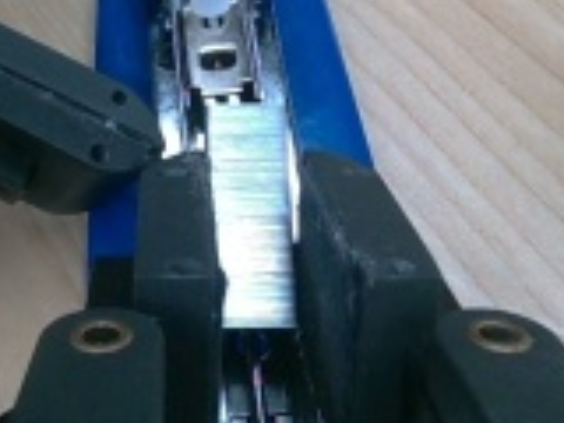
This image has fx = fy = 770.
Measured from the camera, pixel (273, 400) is 10.2 cm away.
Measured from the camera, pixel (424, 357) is 7.4 cm away.
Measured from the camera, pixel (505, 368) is 6.8 cm away.
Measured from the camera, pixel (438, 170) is 16.1 cm away.
